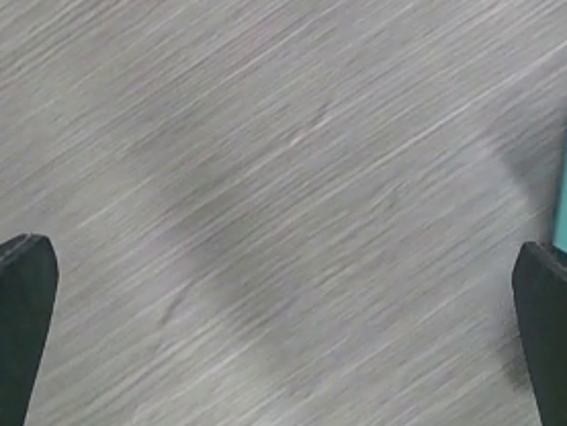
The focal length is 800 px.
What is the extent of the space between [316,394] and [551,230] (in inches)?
5.06

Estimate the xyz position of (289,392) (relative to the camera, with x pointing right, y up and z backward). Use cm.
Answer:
(0.3, -8.0, -36.3)

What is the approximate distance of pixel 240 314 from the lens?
360 mm

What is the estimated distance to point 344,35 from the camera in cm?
35.1

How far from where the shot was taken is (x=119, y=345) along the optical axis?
0.361 meters

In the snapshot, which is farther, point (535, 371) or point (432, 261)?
point (432, 261)

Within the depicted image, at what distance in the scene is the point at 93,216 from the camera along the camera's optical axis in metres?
0.356

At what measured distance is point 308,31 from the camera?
1.151 ft

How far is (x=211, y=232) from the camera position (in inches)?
14.05

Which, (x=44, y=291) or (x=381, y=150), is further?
(x=381, y=150)

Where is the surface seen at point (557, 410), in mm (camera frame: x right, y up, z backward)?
(43, -31, -126)

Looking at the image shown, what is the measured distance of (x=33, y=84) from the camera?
352mm

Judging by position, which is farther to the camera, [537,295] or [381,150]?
[381,150]

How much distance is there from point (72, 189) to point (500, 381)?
20.9 cm

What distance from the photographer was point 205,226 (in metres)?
0.357

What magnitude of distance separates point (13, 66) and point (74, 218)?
72 millimetres

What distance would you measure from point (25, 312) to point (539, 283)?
8.6 centimetres

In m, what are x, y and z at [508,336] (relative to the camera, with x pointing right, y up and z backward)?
(0.101, -0.055, -0.362)

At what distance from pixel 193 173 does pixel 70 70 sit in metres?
0.070

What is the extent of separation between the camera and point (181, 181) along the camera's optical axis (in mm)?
355

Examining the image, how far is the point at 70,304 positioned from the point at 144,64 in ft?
0.364
